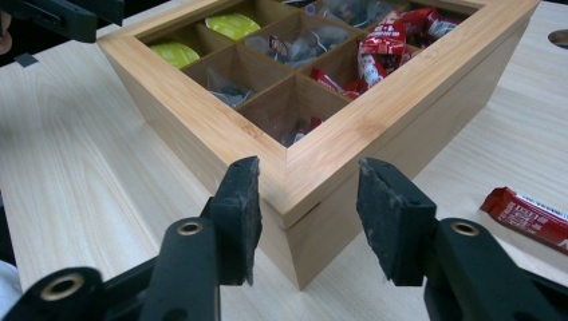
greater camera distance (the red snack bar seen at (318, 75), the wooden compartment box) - The red snack bar
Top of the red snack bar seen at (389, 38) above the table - 8.6 cm
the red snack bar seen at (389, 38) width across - 2.4 cm
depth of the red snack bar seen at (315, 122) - 19.7 cm
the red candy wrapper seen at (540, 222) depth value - 16.2 cm
